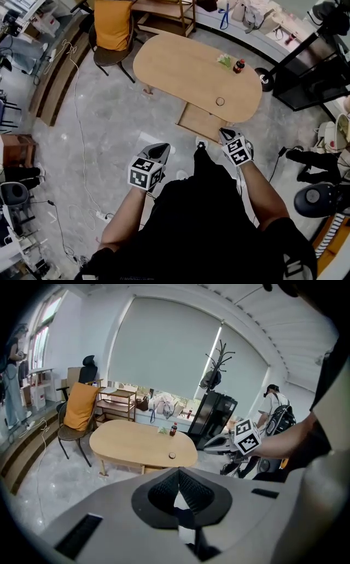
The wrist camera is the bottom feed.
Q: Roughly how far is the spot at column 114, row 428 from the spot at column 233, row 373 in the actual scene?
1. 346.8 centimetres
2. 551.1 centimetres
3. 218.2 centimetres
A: 3
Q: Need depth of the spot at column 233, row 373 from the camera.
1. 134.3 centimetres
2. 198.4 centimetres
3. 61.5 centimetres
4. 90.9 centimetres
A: 1
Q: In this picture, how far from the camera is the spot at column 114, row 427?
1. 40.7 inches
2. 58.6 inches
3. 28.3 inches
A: 3
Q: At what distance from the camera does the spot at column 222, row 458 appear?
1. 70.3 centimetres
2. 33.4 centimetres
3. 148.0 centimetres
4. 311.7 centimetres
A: 3
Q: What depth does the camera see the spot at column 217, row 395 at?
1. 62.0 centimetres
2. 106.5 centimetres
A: 2
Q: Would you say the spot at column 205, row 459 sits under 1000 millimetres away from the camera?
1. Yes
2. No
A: 2
